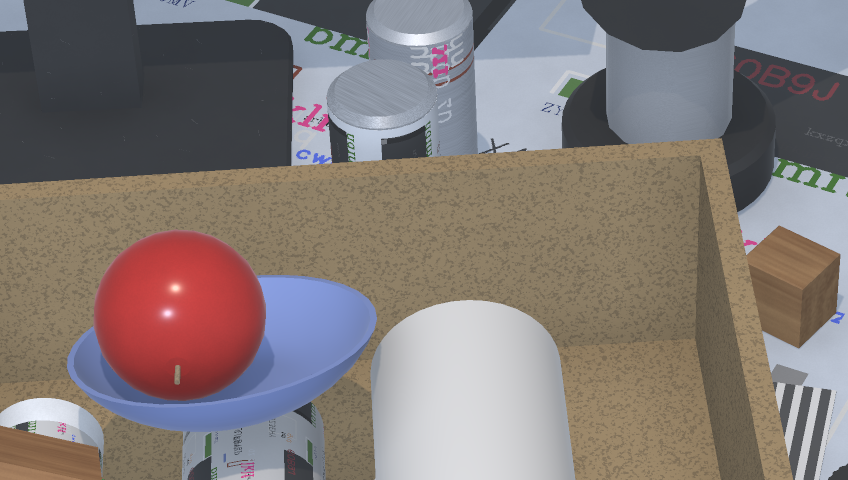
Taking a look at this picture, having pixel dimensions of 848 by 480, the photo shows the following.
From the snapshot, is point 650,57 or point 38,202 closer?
point 38,202

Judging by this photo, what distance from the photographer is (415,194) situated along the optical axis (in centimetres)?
131.6

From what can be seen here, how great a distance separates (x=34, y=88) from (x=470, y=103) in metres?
0.28

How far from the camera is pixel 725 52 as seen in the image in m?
1.42

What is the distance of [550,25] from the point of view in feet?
5.24

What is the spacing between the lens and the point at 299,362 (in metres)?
1.28

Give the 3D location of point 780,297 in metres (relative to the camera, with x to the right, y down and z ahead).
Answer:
(0.175, 0.028, 1.370)

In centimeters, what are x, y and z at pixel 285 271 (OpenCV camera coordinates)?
(-6.7, 1.5, 134.3)

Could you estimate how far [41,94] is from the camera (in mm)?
1530

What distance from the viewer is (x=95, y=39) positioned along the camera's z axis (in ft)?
4.94

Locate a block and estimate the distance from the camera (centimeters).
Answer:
(793,285), 135.9 centimeters

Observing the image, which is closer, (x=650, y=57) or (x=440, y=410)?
(x=440, y=410)

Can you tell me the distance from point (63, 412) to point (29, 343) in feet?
0.28

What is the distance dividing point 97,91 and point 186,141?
6.0cm

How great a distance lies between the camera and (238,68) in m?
1.56

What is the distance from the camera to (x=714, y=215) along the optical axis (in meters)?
1.27

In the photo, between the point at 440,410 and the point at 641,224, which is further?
the point at 641,224
